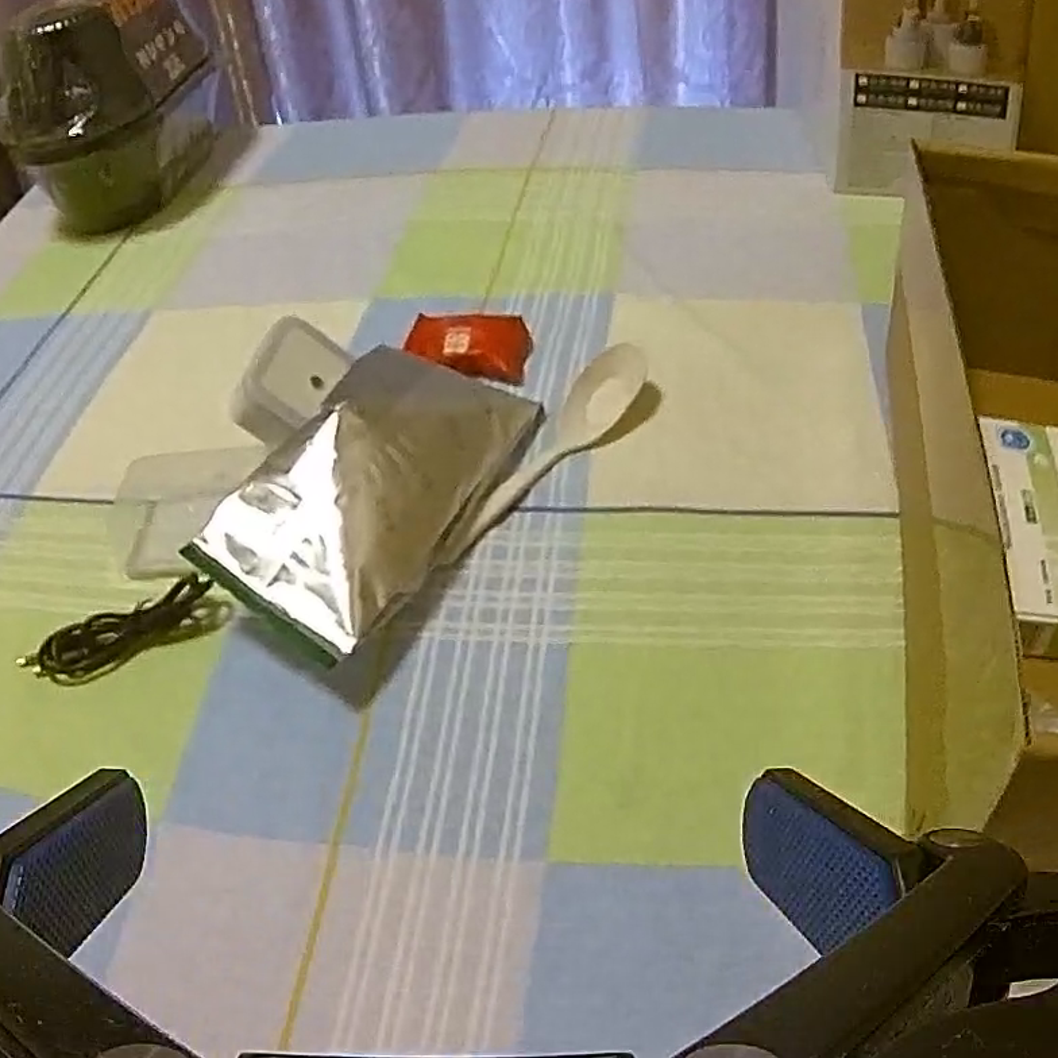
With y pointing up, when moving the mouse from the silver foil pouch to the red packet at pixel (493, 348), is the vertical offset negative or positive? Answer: positive
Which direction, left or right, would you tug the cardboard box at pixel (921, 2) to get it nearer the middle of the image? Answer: left
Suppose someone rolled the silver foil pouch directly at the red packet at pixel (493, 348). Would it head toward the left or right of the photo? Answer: right
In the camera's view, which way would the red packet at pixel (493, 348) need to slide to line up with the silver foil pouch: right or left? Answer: left
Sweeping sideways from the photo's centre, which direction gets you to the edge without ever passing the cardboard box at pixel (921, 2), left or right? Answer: left
